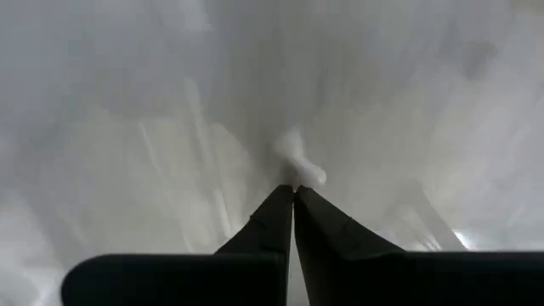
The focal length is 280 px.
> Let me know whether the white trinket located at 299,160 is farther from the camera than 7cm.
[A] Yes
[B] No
A
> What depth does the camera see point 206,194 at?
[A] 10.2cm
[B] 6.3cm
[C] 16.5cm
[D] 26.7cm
A
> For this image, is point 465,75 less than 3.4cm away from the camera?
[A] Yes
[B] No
B
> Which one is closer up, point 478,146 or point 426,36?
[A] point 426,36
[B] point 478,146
A
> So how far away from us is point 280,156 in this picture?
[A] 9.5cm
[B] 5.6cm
A
